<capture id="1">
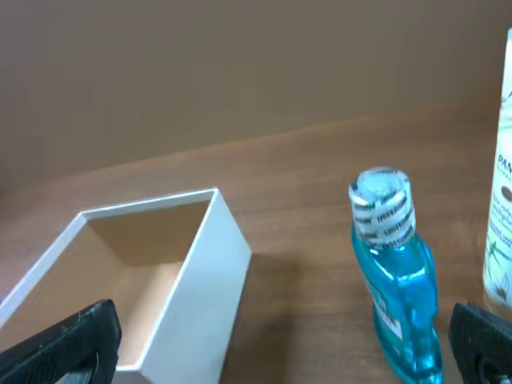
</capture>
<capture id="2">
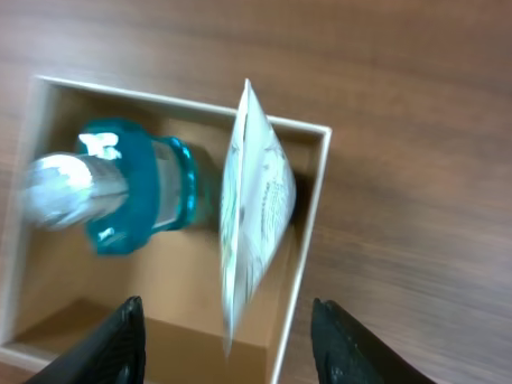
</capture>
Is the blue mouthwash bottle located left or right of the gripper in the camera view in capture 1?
right
